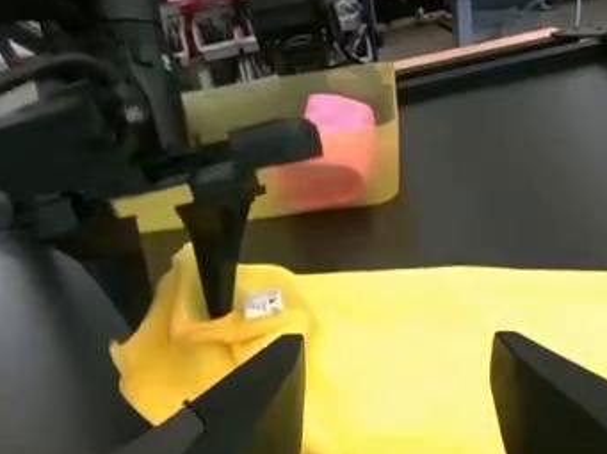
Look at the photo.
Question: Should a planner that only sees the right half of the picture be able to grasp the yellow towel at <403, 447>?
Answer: Yes

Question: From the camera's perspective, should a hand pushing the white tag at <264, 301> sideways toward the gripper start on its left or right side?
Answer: Left

